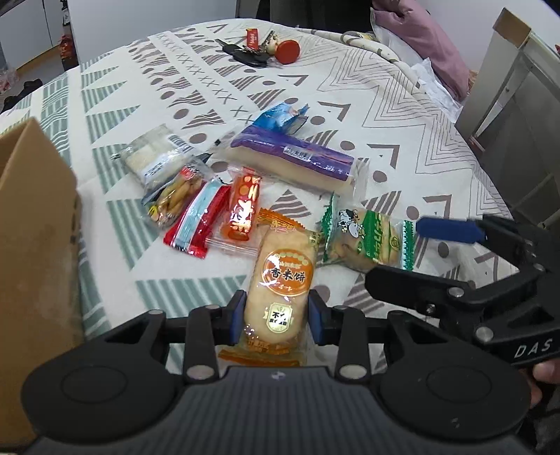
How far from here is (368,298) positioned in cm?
18.2

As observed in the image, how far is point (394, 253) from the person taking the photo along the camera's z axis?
17.6cm

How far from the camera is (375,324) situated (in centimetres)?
9.2

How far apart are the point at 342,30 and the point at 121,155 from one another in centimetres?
56.4

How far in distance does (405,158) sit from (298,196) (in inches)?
5.71

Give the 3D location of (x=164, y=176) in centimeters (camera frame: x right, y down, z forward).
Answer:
(-8.9, -4.6, 19.0)

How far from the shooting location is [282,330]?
0.131 metres

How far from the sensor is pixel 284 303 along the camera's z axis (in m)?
0.138

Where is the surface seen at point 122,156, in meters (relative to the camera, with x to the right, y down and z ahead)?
(-0.145, -0.072, 0.207)

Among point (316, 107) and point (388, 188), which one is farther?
point (316, 107)

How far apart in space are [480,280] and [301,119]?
0.799ft

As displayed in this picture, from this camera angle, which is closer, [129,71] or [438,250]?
[438,250]

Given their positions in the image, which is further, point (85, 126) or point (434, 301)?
point (85, 126)

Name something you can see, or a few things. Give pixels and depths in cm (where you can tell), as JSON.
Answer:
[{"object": "green-and-white cracker packet", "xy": [364, 242], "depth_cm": 17.6}, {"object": "orange-red packet", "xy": [243, 205], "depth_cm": 17.4}, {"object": "long purple packet", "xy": [293, 157], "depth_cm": 20.5}, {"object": "blue wrapper", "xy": [280, 117], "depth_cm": 23.6}, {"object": "cardboard box", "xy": [35, 228]}, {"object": "orange rice-cracker packet", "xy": [285, 277], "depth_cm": 14.6}]

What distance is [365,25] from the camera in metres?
0.478

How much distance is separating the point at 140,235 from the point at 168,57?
0.326 metres

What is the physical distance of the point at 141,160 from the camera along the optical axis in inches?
7.79

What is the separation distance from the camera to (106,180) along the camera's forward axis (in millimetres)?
206
